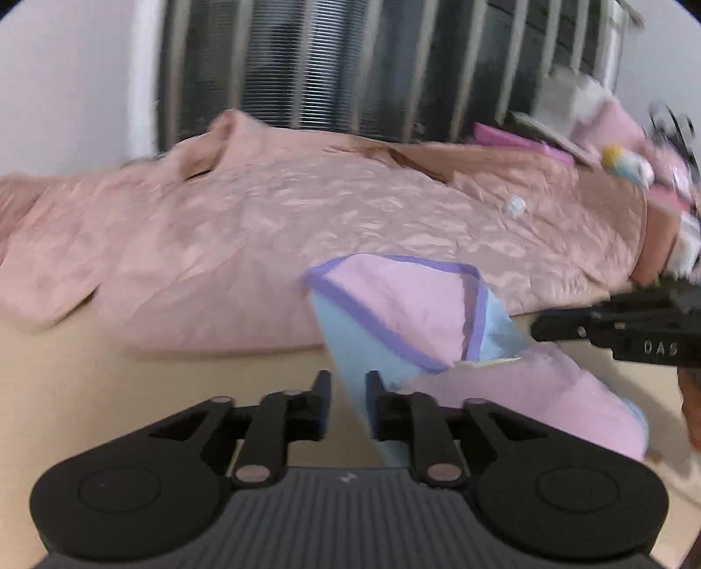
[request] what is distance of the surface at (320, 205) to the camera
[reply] 0.383 metres
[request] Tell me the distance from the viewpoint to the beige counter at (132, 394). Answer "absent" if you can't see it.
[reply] 0.152 metres
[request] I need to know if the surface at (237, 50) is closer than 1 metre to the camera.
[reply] yep
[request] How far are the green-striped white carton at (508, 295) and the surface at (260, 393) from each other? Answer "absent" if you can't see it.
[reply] absent
